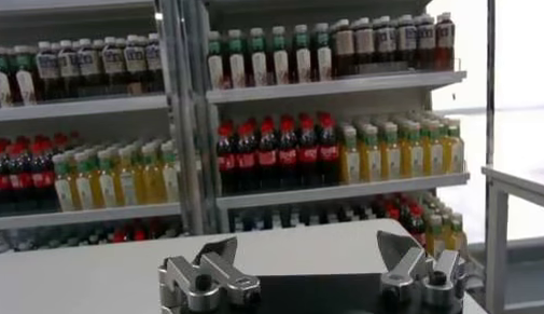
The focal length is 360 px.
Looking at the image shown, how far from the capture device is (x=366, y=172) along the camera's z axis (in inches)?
47.66

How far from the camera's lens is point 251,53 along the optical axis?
4.020 ft

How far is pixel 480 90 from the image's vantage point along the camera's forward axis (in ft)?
5.274

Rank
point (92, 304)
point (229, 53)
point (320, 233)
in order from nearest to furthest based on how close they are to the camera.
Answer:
point (92, 304) → point (320, 233) → point (229, 53)

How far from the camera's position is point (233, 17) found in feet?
4.733

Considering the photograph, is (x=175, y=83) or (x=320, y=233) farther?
(x=175, y=83)

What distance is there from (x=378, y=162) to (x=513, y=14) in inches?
45.09

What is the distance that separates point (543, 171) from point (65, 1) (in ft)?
5.021

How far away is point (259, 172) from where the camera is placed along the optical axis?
124.4 cm

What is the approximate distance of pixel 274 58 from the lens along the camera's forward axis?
1200mm

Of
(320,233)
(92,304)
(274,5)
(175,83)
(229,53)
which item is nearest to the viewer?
(92,304)

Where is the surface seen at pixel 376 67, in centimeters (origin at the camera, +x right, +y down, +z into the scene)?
(35.8, -30.5, 120.1)

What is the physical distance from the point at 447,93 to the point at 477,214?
651mm

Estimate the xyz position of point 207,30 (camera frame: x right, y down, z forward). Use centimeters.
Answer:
(-20.6, -40.8, 118.6)

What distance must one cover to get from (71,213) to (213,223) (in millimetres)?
473

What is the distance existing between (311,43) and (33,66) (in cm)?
92.4

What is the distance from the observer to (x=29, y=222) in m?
1.243

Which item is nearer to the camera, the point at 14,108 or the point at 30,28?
the point at 14,108

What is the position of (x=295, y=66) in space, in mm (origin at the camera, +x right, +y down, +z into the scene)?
(84, -309, 1227)

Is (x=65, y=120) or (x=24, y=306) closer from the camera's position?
(x=24, y=306)

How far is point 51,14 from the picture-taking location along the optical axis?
51.33 inches

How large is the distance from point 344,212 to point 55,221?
1012 mm

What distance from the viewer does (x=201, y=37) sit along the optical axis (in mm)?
1181
